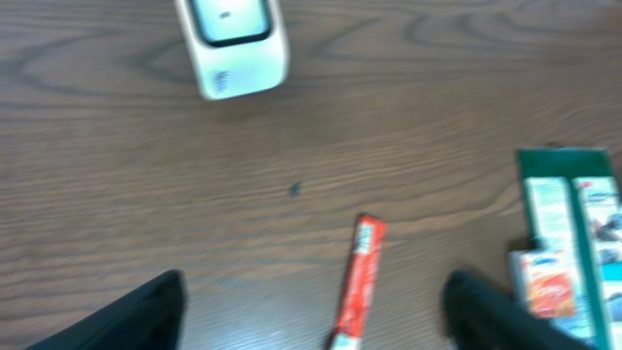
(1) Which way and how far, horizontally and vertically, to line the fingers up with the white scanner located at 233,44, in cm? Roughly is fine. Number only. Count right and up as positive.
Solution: (-7, 5)
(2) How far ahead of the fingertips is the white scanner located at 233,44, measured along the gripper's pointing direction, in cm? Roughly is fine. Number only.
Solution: 24
